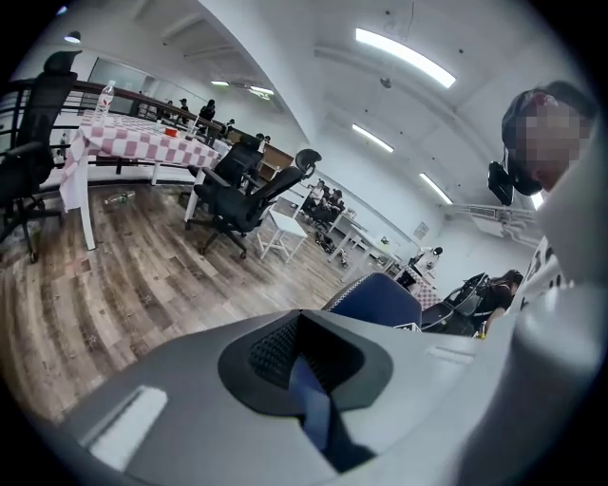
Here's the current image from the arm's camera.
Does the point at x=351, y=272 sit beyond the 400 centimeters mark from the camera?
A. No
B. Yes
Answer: A.
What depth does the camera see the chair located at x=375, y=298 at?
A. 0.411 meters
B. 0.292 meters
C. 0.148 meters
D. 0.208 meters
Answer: A.
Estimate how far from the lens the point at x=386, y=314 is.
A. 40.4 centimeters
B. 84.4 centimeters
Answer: A.
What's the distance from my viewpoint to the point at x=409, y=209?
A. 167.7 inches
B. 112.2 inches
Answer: A.
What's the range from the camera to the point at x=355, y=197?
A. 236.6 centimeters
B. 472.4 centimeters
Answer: B.
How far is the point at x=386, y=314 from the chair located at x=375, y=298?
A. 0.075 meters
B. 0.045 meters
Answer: A.
